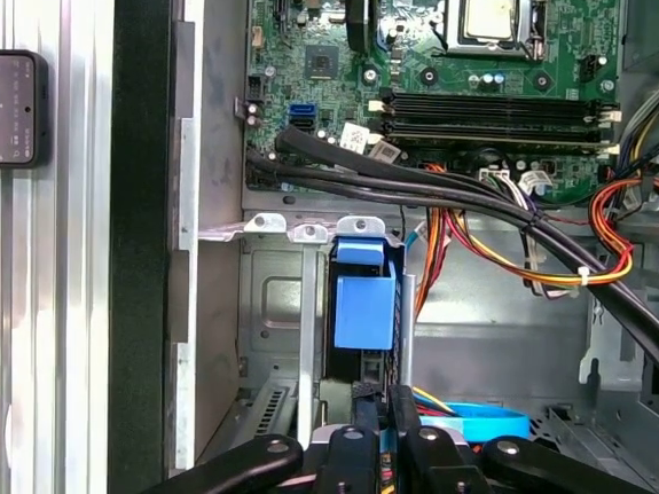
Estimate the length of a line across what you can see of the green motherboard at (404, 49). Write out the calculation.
Physical size ≈ 24.4 cm
Opposite edges: (249, 49), (618, 49)
Size in pixels = 618 - 249 = 369 px
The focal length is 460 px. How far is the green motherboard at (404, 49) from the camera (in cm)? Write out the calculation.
Distance from the camera = focal length × physical size / size in pixels = 460 × 24.4 / 369 = 30.4 cm
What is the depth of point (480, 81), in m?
0.295
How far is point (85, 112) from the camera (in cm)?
31.7
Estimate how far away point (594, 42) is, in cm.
29.7
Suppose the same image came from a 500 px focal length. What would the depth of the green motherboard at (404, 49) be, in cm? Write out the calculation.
Distance from the camera = focal length × physical size / size in pixels = 500 × 24.4 / 369 = 33.1 cm
